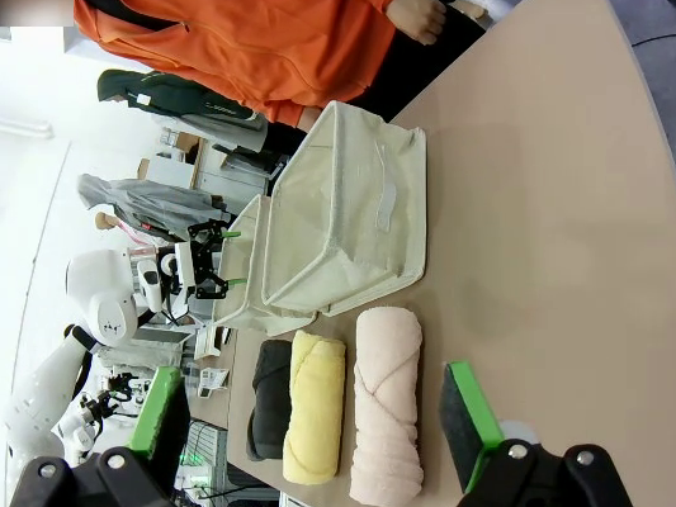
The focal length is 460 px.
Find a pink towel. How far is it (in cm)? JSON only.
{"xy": [386, 406], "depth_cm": 45.8}
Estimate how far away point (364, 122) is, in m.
0.558
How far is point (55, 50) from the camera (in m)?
3.279
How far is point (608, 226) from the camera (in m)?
0.314
